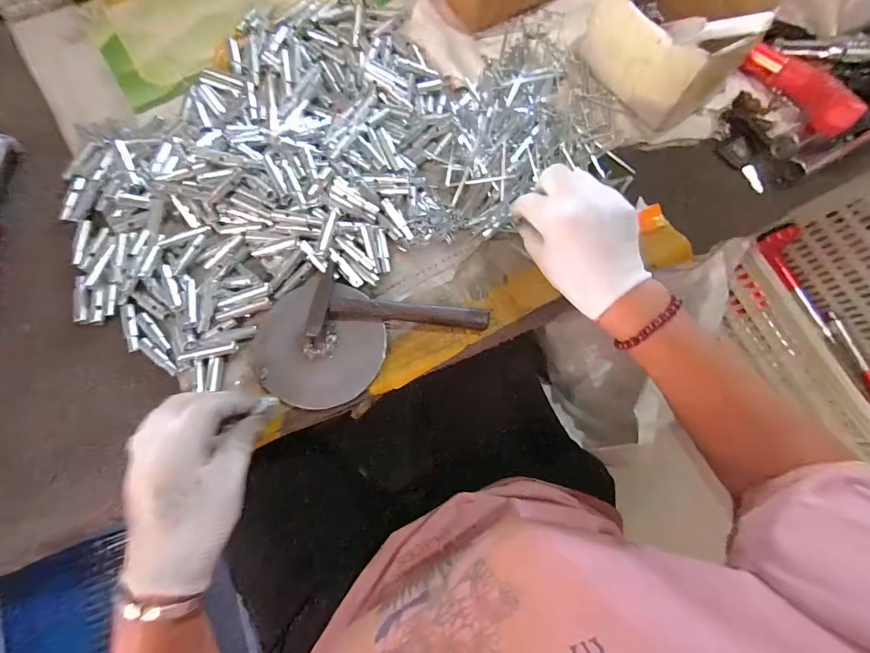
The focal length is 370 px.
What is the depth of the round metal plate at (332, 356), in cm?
36.4
